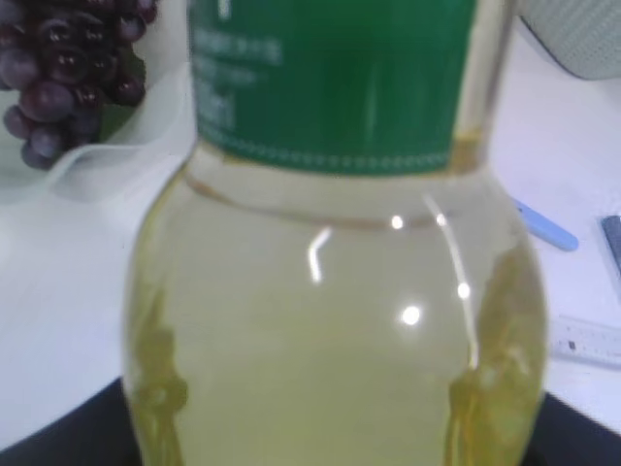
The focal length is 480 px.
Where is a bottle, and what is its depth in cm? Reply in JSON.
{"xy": [400, 261], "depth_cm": 30.7}
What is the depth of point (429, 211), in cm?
33.8
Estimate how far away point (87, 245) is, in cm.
26.4
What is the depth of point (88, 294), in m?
0.253
